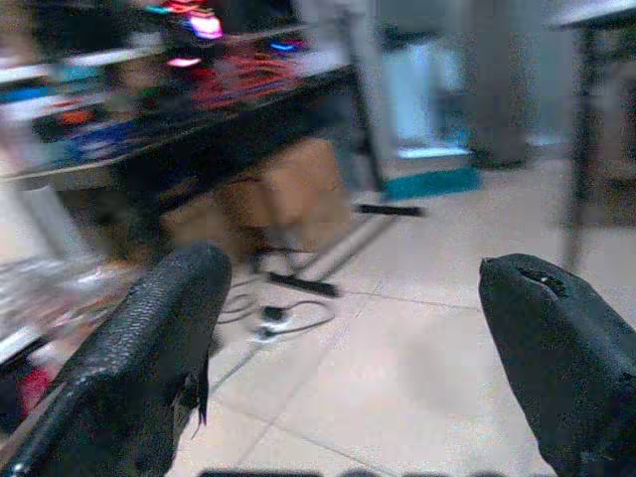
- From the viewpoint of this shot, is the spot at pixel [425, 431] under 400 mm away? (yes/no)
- No
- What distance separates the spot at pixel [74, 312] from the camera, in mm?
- 1050 mm
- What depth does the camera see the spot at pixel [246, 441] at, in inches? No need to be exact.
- 39 in
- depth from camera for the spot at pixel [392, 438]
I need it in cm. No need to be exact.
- 89 cm
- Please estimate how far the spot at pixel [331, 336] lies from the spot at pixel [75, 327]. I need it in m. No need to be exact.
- 0.70 m
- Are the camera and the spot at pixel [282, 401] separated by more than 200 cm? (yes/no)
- No
